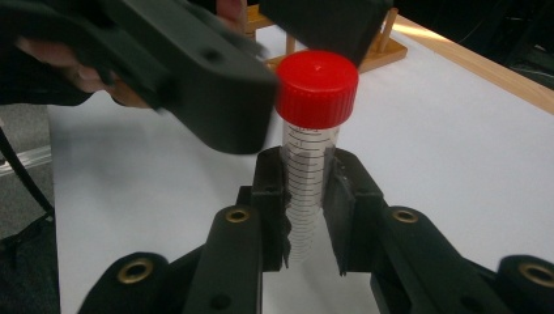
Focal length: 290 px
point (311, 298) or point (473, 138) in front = Point (311, 298)
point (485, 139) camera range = 30 centimeters
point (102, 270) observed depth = 20 centimeters
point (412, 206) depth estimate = 24 centimeters
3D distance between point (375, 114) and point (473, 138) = 10 centimeters
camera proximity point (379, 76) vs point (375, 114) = Point (375, 114)
